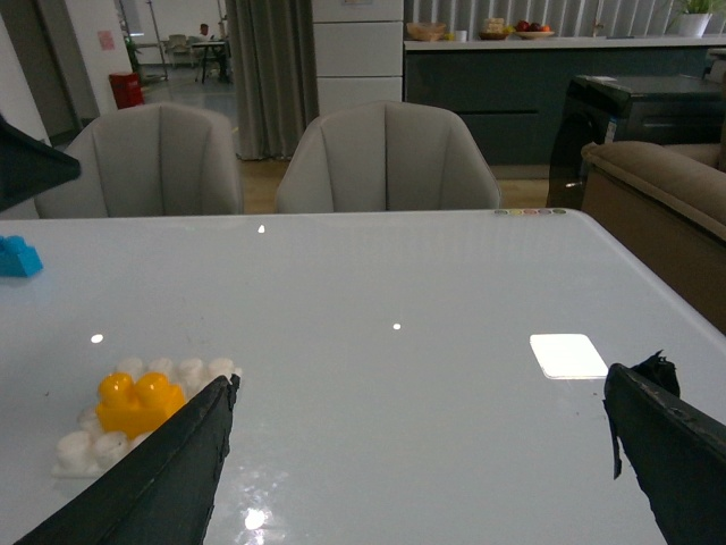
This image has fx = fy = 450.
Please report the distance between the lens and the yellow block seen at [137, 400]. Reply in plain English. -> The yellow block seen at [137, 400] lies at roughly 37.7 cm from the camera.
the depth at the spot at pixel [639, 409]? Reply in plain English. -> The camera is separated from the spot at pixel [639, 409] by 8.7 cm.
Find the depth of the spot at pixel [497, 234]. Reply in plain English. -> The spot at pixel [497, 234] has a depth from the camera of 78.3 cm.
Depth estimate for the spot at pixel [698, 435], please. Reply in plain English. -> The camera is separated from the spot at pixel [698, 435] by 7.4 cm.
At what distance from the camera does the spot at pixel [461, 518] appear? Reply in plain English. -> The spot at pixel [461, 518] lies at roughly 34.1 cm from the camera.
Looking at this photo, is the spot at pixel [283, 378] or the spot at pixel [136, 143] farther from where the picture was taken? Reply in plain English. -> Comparing the spot at pixel [283, 378] with the spot at pixel [136, 143], the object at greater depth is the spot at pixel [136, 143].
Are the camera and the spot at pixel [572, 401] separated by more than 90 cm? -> nope
